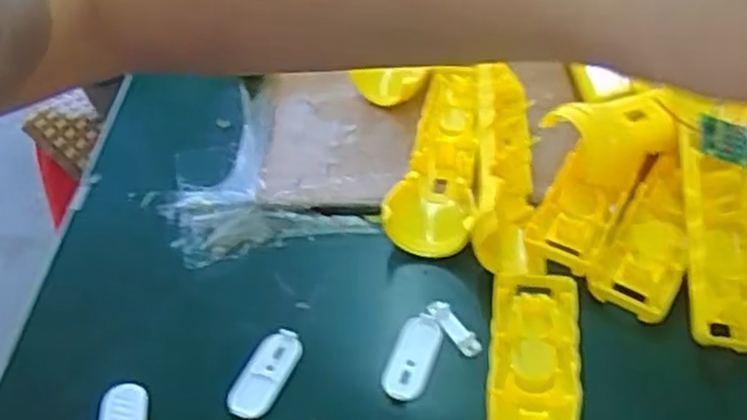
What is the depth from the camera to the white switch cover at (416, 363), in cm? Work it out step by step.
Edge pixels: (430, 316), (395, 400)
Physical size across the line of sight: about 4.7 cm
Size in pixels = sqrt((430 - 395)^2 + (400 - 316)^2) = 91 px
Focal length: about 770 px
Depth = focal length * physical size / size in pixels = 770 * 4.7 / 91 = 39.8 cm
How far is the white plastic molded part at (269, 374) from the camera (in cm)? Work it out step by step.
Edge pixels: (294, 332), (239, 419)
Physical size across the line of sight: about 5.3 cm
Size in pixels = sqrt((294 - 239)^2 + (419 - 332)^2) = 103 px
Depth = focal length * physical size / size in pixels = 770 * 5.3 / 103 = 39.6 cm
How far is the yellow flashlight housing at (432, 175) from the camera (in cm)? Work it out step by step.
Edge pixels: (458, 68), (419, 257)
Physical size across the line of sight: about 12.4 cm
Size in pixels = sqrt((458 - 419)^2 + (257 - 68)^2) = 193 px
Depth = focal length * physical size / size in pixels = 770 * 12.4 / 193 = 49.5 cm
